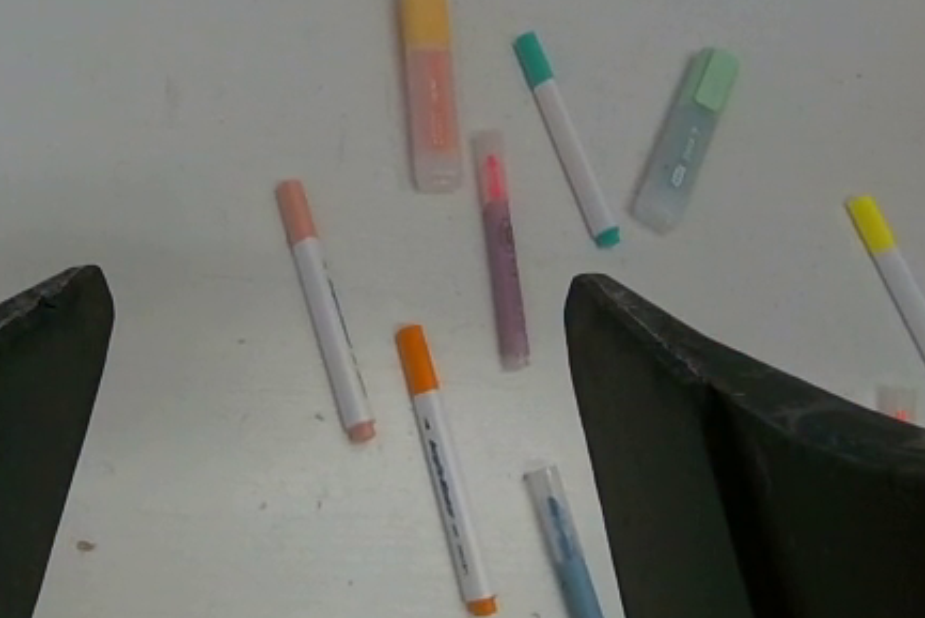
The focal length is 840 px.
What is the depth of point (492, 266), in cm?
40.4
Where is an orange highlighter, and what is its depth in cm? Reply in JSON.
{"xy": [426, 26], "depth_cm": 43.4}
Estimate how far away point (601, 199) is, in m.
0.420
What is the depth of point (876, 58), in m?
0.503
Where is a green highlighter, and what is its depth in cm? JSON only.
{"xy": [682, 146], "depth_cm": 43.9}
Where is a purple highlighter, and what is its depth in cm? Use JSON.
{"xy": [511, 321], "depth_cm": 39.0}
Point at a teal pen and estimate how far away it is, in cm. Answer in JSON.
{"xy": [543, 482], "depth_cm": 36.7}
